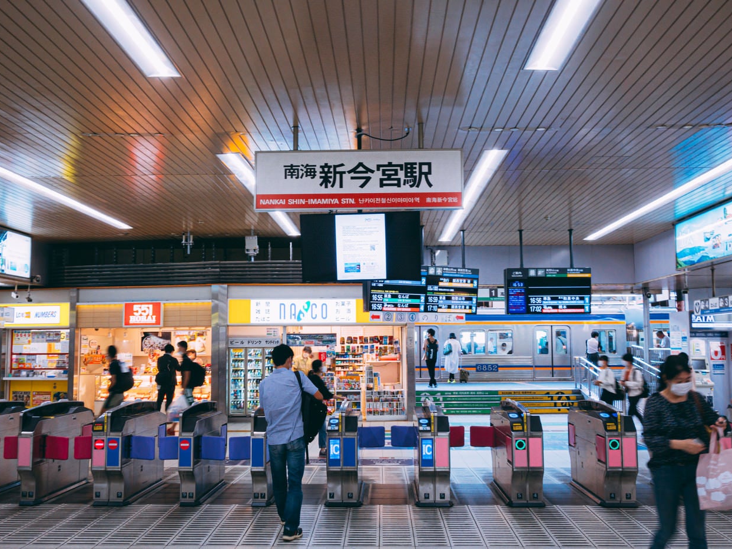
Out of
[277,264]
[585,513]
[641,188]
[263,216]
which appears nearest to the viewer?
[585,513]

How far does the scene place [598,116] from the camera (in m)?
6.03

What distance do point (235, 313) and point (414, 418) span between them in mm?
4428

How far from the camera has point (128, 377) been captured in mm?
9074

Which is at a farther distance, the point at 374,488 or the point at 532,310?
the point at 532,310

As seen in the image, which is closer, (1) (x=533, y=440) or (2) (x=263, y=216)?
(1) (x=533, y=440)

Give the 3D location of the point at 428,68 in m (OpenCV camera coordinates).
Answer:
(0.52, -1.73, 4.90)

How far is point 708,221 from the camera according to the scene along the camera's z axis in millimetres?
9723

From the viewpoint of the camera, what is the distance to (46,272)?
43.2 feet

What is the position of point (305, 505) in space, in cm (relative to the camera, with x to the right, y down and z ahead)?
(-67, 254, 643)

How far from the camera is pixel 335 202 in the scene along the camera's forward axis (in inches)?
219

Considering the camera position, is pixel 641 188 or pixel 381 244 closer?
pixel 381 244

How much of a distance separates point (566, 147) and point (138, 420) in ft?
20.1

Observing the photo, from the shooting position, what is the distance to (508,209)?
33.6 feet

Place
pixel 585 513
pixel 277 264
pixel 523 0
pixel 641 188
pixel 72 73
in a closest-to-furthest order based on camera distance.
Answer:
1. pixel 523 0
2. pixel 72 73
3. pixel 585 513
4. pixel 641 188
5. pixel 277 264

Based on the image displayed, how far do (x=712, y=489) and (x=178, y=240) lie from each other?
11.5 metres

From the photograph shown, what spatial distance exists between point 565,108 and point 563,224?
5.94 metres

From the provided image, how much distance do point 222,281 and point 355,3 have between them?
9.67 m

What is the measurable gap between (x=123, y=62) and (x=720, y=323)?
12539mm

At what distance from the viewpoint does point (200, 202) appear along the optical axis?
9.66m

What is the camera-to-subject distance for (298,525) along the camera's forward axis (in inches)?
210

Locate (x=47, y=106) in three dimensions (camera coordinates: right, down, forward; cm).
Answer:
(-309, -163, 563)

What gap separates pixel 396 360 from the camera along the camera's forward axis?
1304 cm
